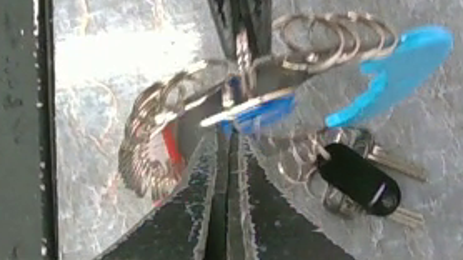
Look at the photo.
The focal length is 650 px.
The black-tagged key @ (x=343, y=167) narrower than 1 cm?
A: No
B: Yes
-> A
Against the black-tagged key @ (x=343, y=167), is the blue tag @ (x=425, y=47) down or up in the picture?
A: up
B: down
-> A
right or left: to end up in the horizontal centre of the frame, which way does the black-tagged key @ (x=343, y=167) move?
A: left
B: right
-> A
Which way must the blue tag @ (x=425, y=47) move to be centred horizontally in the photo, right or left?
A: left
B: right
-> A
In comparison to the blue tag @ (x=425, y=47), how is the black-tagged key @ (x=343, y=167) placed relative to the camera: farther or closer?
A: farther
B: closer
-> A
